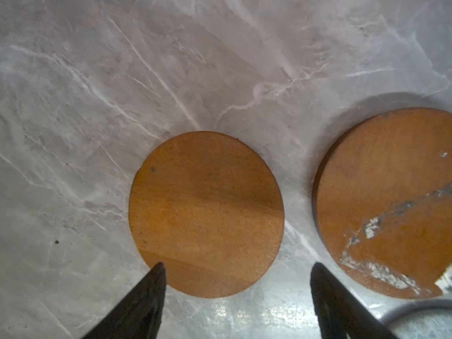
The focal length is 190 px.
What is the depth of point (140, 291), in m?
0.074
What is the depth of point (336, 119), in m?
0.127
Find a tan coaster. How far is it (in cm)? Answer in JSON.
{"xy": [414, 186], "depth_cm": 11.4}
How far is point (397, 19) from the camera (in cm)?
12.0
